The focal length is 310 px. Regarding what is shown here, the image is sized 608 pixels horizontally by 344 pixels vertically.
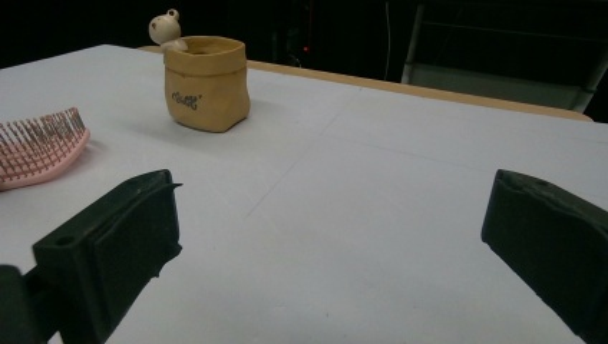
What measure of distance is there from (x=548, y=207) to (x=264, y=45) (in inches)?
66.13

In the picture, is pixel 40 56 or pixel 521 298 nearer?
pixel 521 298

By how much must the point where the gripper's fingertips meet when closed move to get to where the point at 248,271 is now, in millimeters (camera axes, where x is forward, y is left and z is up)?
(64, 40, -50)

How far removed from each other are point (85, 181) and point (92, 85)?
24.0cm

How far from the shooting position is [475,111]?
0.366 meters

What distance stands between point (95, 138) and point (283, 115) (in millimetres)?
186

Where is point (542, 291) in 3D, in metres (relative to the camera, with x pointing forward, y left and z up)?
(0.073, -0.057, -0.028)

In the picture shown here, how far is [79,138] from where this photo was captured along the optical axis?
264mm

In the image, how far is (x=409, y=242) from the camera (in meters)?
0.197

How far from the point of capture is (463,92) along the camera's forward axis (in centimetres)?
156.9

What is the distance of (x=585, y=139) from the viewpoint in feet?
1.026

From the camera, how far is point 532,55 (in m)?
1.375

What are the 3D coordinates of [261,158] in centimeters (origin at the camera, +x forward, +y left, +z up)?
(27.4, 3.7, 1.2)

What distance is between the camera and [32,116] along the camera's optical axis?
33.2cm

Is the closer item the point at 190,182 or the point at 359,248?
the point at 359,248

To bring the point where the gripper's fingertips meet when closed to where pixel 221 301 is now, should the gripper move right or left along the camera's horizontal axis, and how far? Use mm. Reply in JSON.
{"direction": "left", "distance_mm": 51}

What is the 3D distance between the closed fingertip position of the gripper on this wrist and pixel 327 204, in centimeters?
11.5

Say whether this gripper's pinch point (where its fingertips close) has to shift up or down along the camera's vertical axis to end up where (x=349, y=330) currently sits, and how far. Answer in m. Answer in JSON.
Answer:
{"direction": "down", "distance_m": 0.070}

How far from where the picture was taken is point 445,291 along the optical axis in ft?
0.553

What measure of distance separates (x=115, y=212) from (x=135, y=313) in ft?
0.390

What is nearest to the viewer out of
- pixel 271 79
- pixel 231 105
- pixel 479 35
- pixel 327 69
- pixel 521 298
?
pixel 521 298

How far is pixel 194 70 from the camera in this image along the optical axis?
0.278m

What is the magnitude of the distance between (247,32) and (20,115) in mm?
1298

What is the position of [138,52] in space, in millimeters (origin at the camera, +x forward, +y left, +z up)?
(552, 294, 213)

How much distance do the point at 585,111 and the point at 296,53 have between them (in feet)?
4.938

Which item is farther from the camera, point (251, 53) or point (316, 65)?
point (316, 65)

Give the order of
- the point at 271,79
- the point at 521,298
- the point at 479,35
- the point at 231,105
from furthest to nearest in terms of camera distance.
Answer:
1. the point at 479,35
2. the point at 271,79
3. the point at 231,105
4. the point at 521,298
